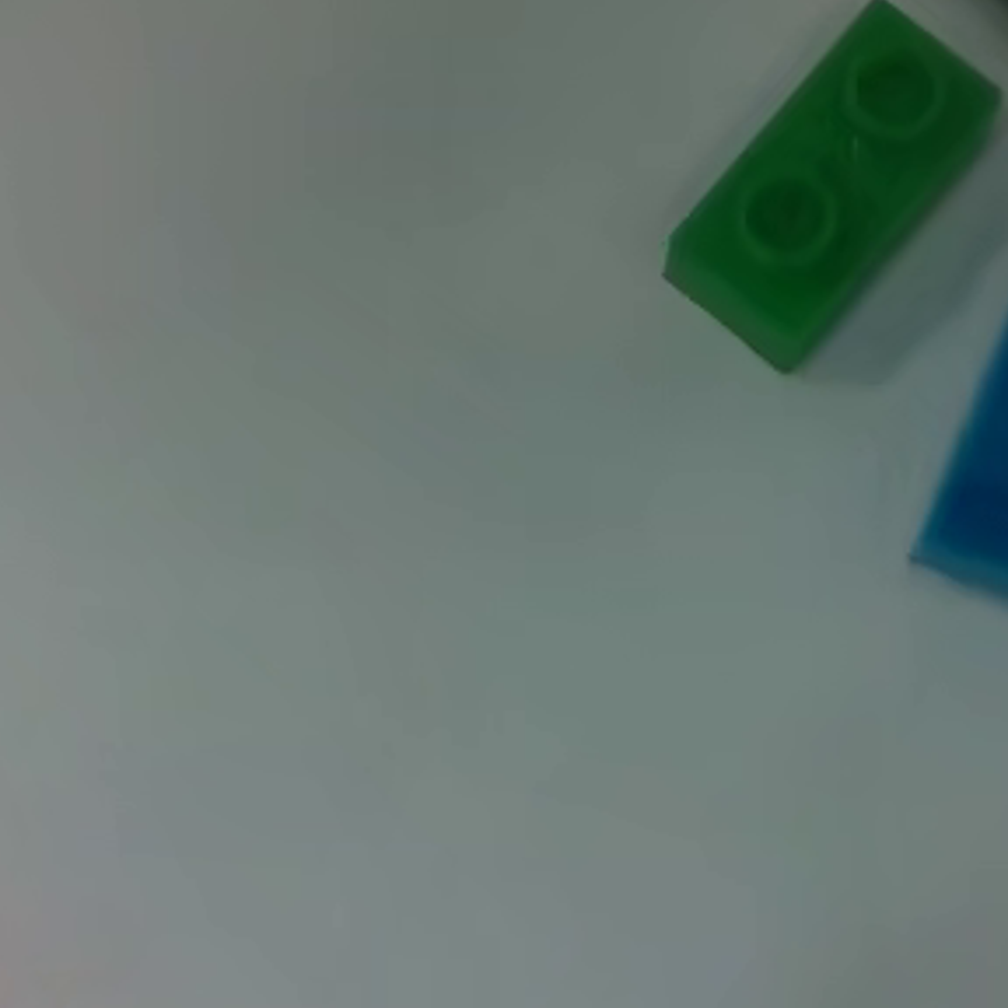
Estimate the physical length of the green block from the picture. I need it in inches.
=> 1.3 inches.
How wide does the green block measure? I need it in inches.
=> 0.7 inches.
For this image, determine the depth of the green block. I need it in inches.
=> 8.0 inches.
